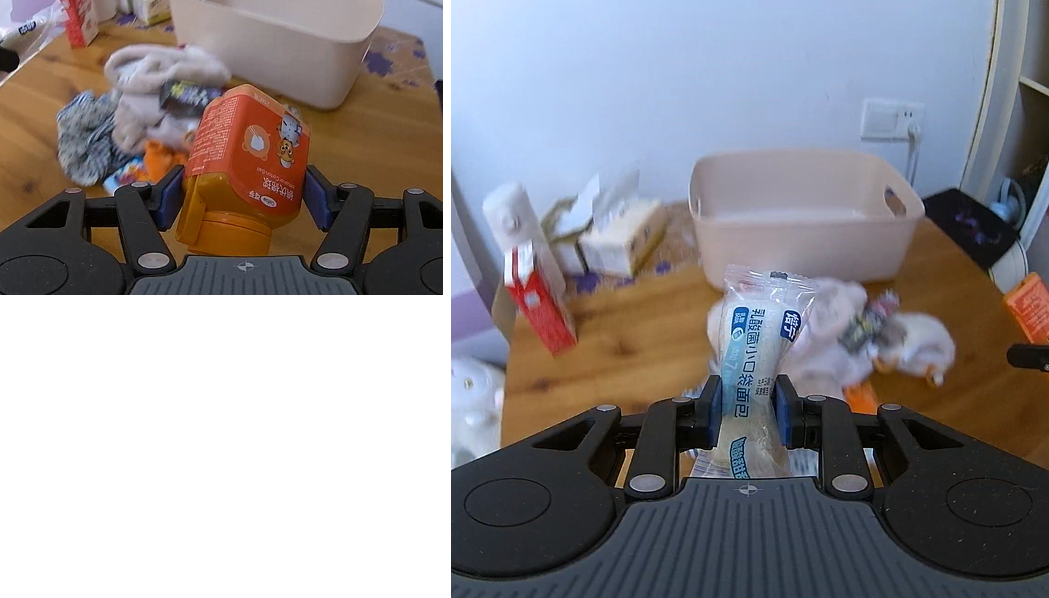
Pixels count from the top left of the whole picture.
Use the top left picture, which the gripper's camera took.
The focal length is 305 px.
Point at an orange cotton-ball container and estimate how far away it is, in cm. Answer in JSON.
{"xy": [248, 158], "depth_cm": 10.9}
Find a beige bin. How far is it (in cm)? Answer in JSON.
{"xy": [280, 36], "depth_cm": 33.8}
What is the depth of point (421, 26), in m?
0.558
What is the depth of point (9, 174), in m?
0.296
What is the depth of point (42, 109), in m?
0.386
